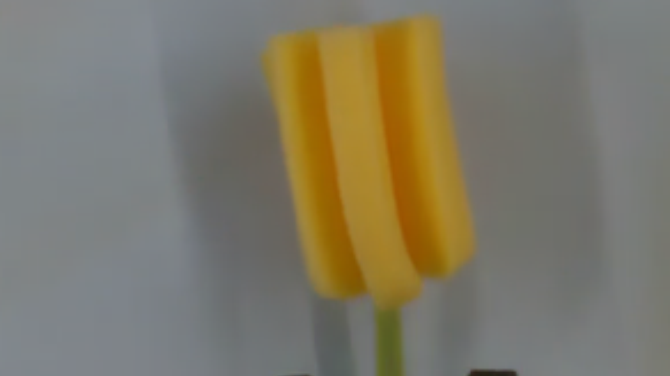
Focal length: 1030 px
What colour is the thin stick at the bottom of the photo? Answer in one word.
Green

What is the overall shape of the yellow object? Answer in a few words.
A rectangular block with lengthwise grooves

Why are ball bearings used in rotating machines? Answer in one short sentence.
They reduce friction between moving parts so that shafts can turn smoothly.

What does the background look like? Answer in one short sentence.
It is a plain, pale grey background with soft shadows.

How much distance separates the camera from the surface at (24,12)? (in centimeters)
30.9

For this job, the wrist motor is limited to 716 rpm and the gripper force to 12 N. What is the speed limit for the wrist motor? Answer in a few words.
716 rpm

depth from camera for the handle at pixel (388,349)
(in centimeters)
29.5

